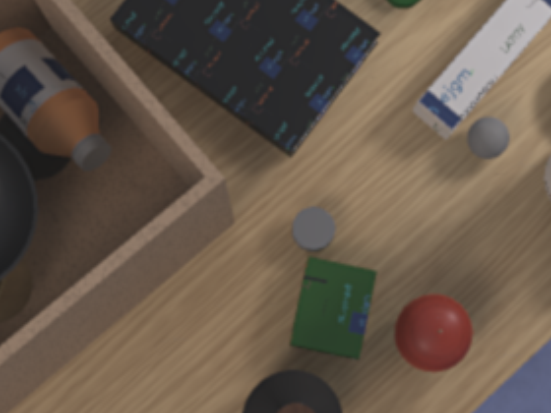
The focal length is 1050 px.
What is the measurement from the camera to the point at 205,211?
83.1 cm

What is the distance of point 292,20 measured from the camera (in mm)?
997

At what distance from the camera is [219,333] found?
976mm

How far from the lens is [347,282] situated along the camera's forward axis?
0.956 m

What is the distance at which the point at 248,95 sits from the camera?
98.5cm

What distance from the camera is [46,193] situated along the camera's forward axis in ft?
3.259

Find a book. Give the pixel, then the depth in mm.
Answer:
[244, 30], 995 mm

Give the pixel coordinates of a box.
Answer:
[333,307]

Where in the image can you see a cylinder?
[313, 229]
